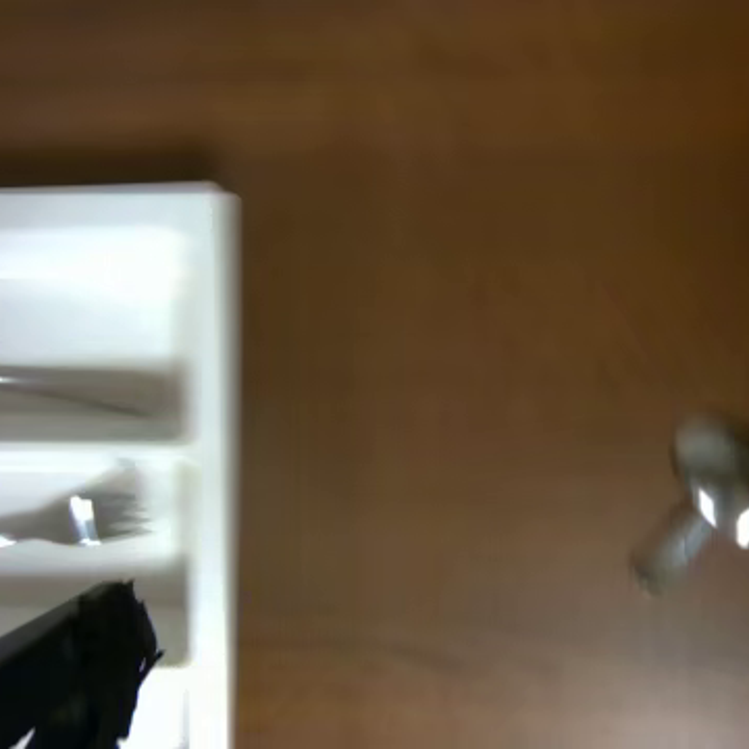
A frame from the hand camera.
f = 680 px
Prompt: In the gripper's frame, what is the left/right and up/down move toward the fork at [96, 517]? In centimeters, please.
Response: left: 19.3 cm / down: 14.4 cm

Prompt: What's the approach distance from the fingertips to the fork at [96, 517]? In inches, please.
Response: 8.5 in

